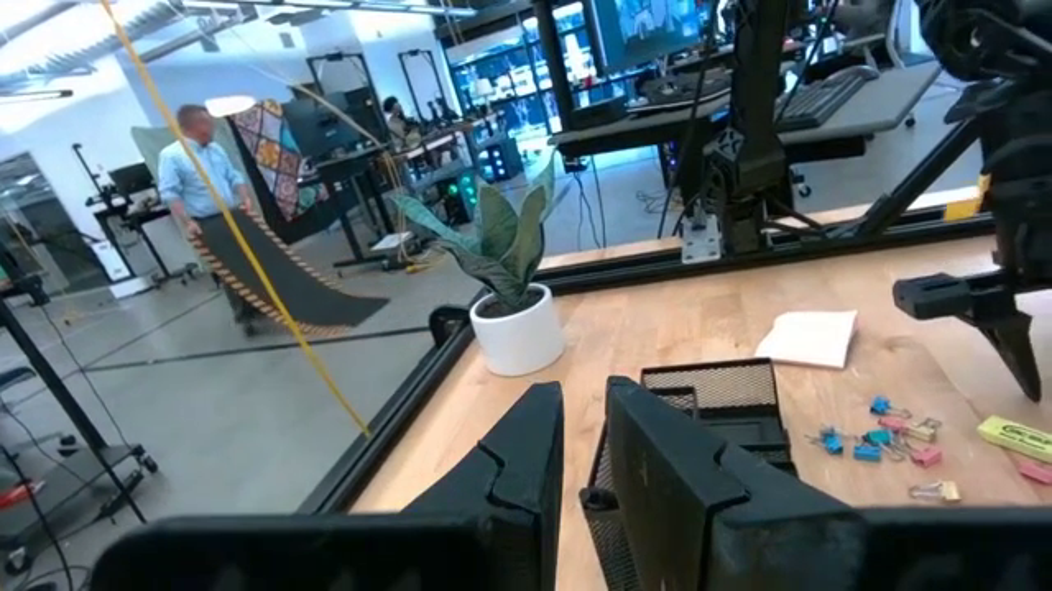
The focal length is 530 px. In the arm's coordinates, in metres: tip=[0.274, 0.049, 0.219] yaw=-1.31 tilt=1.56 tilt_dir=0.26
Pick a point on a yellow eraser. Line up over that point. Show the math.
Yellow eraser: pixel (1006, 434)
Going straight down, the gripper lands: below the image
Gap right in the image: about 0.254 m
Gap up in the image: about 0.197 m
Image right, in the arm's axes = (cos(yaw), sin(yaw)) = (cos(-1.31), sin(-1.31)) = (0.258, -0.966)
Image up, in the arm's axes = (-sin(yaw), cos(yaw)) = (0.966, 0.258)
Move = gap right * image right + gap up * image up = 0.254 * (0.258, -0.966) + 0.197 * (0.966, 0.258) = (0.256, -0.195) m
New position = tip + move = (0.274, 0.049) + (0.256, -0.195) = (0.530, -0.146) m
Length of the move = sqrt(0.256^2 + (-0.195)^2) = 0.322 m
Lined up to begin with (within 0.02 m)? 0.322 >= 0.02, so no
